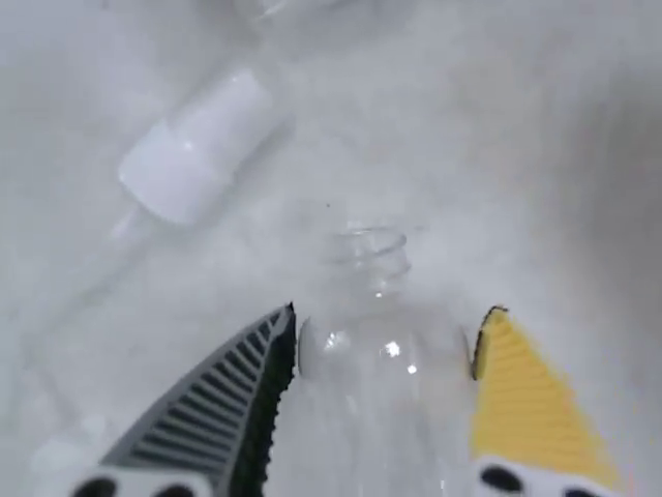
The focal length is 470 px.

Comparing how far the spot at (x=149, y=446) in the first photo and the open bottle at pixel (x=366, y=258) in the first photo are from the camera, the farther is the open bottle at pixel (x=366, y=258) in the first photo.
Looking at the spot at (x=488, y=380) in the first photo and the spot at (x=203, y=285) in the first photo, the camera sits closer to the spot at (x=488, y=380) in the first photo.
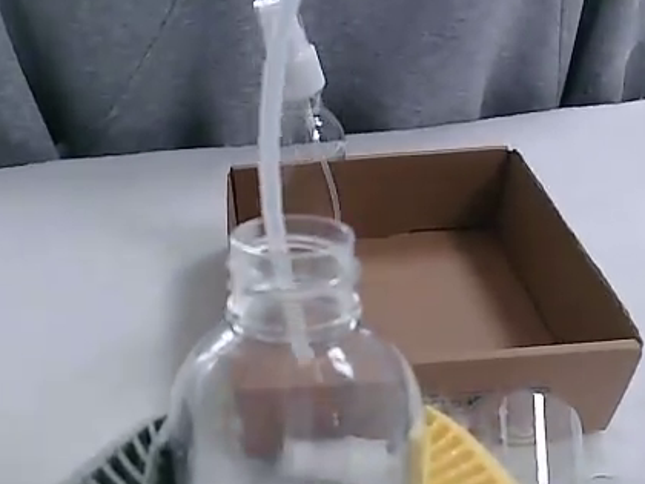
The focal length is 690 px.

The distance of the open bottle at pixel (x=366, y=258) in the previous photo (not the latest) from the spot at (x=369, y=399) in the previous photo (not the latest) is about 4.1 cm.
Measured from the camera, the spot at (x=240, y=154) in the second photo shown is 56.6 cm away.
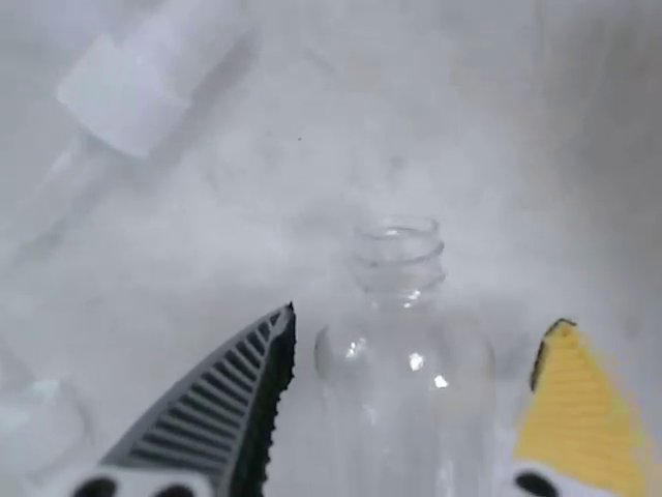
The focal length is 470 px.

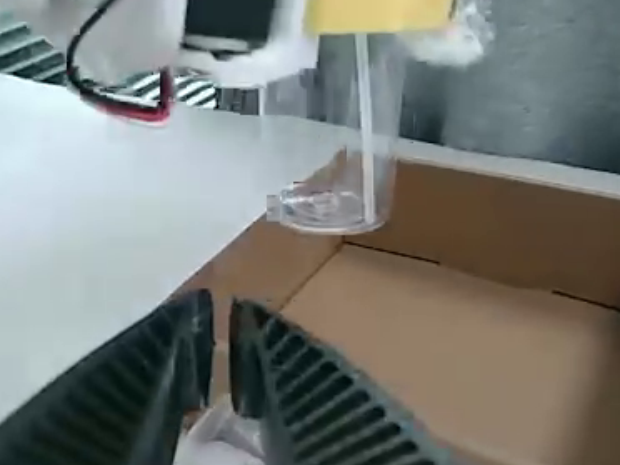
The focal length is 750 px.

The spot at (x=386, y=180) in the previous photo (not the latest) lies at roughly 12.2 cm from the camera.
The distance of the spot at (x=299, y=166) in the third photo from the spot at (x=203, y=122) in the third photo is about 2.7 cm.
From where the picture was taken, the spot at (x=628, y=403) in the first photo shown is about 13.8 cm away.
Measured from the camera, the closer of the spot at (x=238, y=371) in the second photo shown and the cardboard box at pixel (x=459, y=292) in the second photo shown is the spot at (x=238, y=371) in the second photo shown.
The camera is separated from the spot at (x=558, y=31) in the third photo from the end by 58.7 cm.
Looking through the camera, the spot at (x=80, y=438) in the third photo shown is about 16.1 cm away.
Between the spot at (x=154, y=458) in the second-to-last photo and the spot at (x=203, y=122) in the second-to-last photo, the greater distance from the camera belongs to the spot at (x=203, y=122) in the second-to-last photo.
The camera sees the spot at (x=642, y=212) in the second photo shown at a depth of 49.8 cm.
